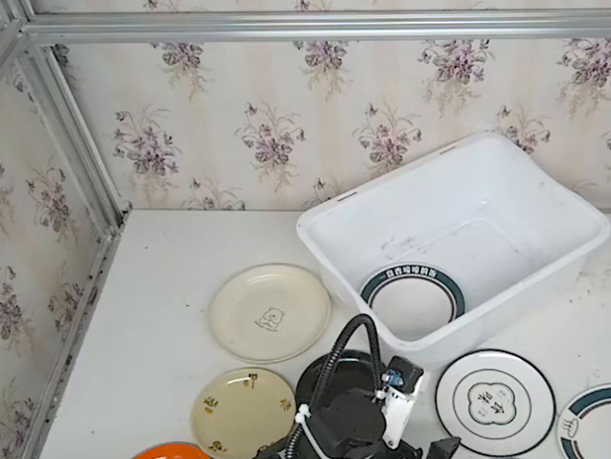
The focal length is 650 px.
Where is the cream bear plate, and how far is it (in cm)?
(265, 312), 108.1 cm
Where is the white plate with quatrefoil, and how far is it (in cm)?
(495, 402), 97.3 cm
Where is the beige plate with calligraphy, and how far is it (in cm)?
(234, 408), 97.0 cm
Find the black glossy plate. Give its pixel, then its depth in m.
(346, 394), 0.619 m
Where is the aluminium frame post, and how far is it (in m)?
(54, 85), 1.028 m
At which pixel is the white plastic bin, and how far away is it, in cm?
(485, 212), 123.5 cm
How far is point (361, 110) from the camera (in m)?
1.15
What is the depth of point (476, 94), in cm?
112.4
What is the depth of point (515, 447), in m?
0.92
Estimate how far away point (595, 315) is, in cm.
111.6
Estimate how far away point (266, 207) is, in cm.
125.2
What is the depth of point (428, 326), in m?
0.89
